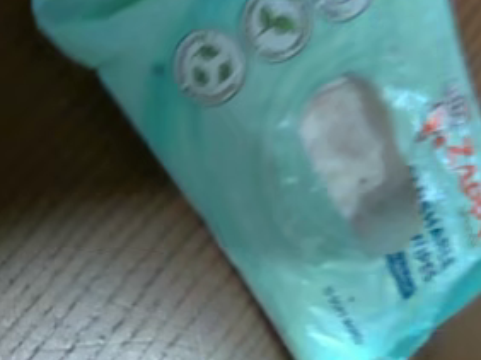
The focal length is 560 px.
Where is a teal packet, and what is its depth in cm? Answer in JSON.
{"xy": [307, 159], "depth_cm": 12.3}
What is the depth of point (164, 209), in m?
0.137
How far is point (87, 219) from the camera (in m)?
0.127
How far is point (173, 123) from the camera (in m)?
0.114
